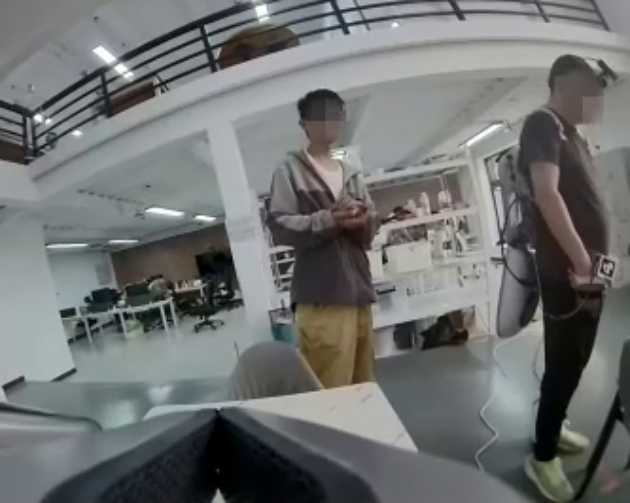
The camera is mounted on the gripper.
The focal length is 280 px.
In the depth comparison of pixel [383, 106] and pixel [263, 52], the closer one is pixel [263, 52].
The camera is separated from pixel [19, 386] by 7.2 ft.
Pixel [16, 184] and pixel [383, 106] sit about 13.5 ft from each other.
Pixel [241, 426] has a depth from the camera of 0.3 ft.
